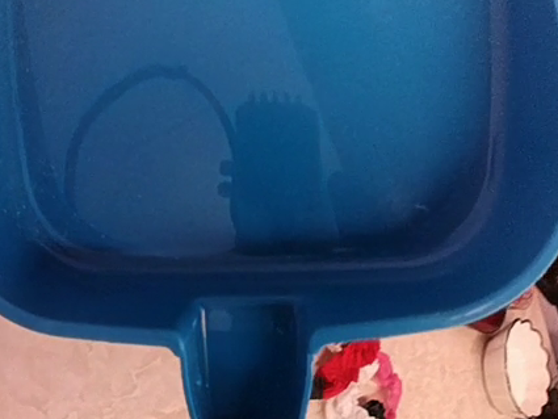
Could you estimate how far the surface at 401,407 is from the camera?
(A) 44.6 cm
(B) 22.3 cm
(A)

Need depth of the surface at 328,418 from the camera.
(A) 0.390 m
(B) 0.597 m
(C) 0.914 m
(A)

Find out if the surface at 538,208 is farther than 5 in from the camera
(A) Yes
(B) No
(B)

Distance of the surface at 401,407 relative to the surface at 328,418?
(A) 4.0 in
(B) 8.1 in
(A)

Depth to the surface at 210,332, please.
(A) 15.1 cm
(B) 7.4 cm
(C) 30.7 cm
(B)

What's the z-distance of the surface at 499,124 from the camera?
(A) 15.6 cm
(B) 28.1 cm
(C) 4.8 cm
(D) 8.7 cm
(D)

